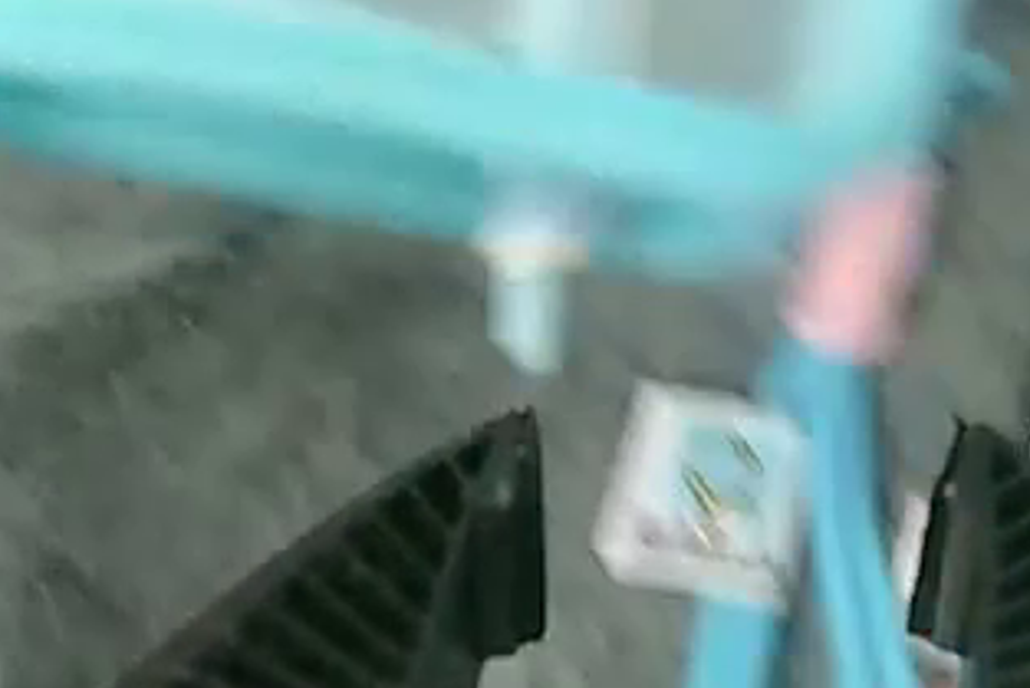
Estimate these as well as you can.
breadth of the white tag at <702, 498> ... 3 centimetres
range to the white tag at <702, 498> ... 24 centimetres
